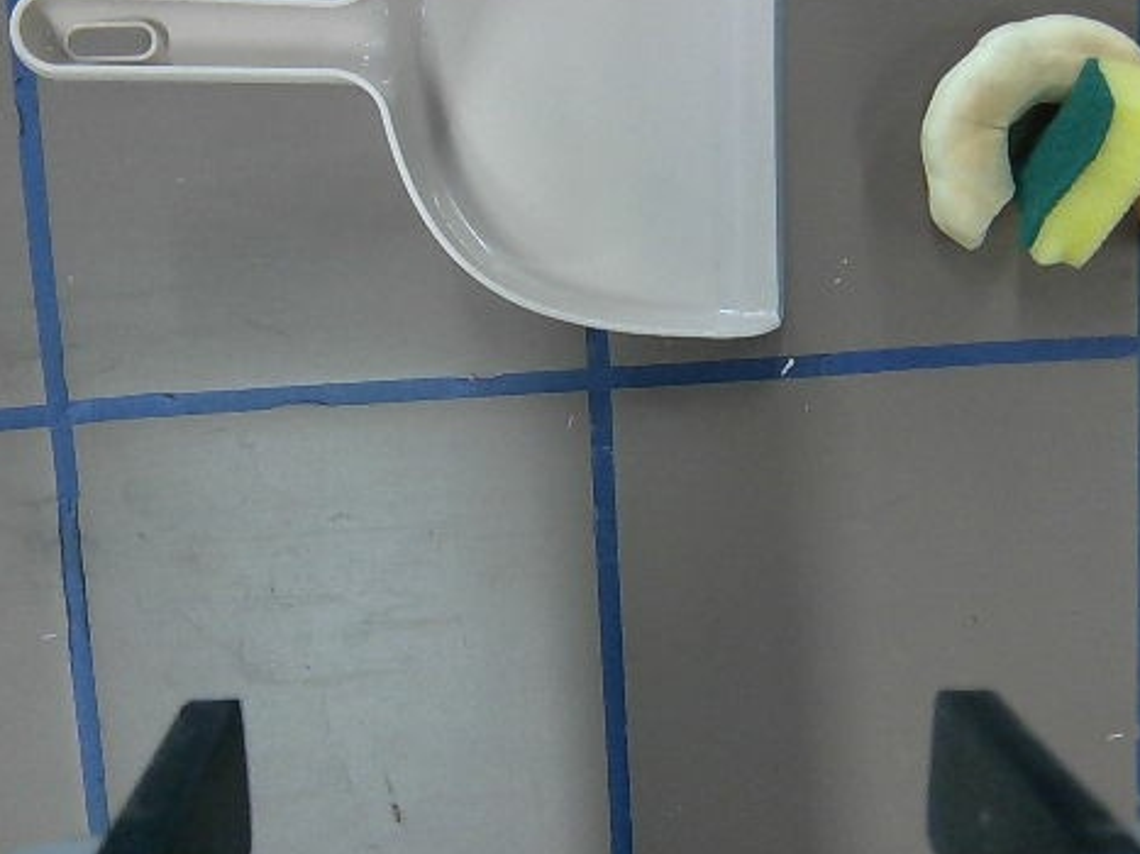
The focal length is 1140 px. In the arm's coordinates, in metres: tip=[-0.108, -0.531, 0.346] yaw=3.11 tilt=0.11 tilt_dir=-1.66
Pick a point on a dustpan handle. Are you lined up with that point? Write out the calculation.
Dustpan handle: pixel (113, 35)
Where the gripper would land: (545, 445)
Error right in the picture ≈ -0.154 m
Error up in the picture ≈ 0.159 m
Picture right, in the arm's axes = (cos(yaw), sin(yaw)) = (cos(3.11), sin(3.11)) = (-1.000, 0.032)
Picture up, in the arm's axes = (-sin(yaw), cos(yaw)) = (-0.032, -1.000)
Move = error right × picture right + error up × picture up = -0.154 × (-1.000, 0.032) + 0.159 × (-0.032, -1.000) = (0.149, -0.164) m
New position = tip + move = (-0.108, -0.531) + (0.149, -0.164) = (0.041, -0.695) m
Length of the move = √(0.149² + (-0.164)²) = 0.222 m
Lined up (within 0.02 m)? 0.222 ≥ 0.02, so no
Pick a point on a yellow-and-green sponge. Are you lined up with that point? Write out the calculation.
Yellow-and-green sponge: pixel (1085, 174)
Where the gripper would land: (545, 445)
Error right in the picture ≈ 0.204 m
Error up in the picture ≈ 0.105 m
Picture right, in the arm's axes = (cos(yaw), sin(yaw)) = (cos(3.11), sin(3.11)) = (-1.000, 0.032)
Picture up, in the arm's axes = (-sin(yaw), cos(yaw)) = (-0.032, -1.000)
Move = error right × picture right + error up × picture up = 0.204 × (-1.000, 0.032) + 0.105 × (-0.032, -1.000) = (-0.207, -0.098) m
New position = tip + move = (-0.108, -0.531) + (-0.207, -0.098) = (-0.315, -0.629) m
Length of the move = √((-0.207)² + (-0.098)²) = 0.229 m
Lined up (within 0.02 m)? 0.229 ≥ 0.02, so no
